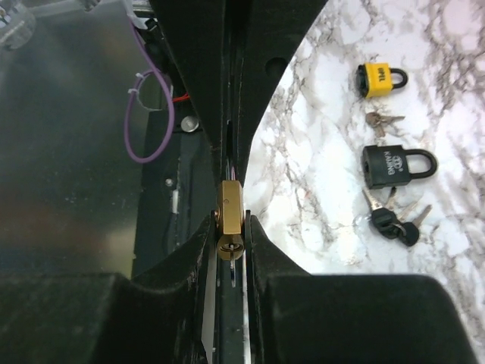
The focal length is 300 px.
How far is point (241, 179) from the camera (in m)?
0.16
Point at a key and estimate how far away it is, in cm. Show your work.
Position in the image: (384, 220)
Edge pixels: (372, 221), (385, 208)
Apparent span = √((385 - 372)² + (221 - 208)²) = 18 px
Actual span ≈ 2.3 cm
Depth = focal length × actual span / apparent span = 300 × 2.3 / 18 = 38.3 cm
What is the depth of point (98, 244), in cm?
44.2
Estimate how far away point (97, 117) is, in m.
0.53
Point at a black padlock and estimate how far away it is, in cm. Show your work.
Position in the image: (384, 163)
Edge pixels: (363, 167), (436, 167)
Apparent span = 436 - 363 = 73 px
Actual span ≈ 9.0 cm
Depth = focal length × actual span / apparent span = 300 × 9.0 / 73 = 37.0 cm
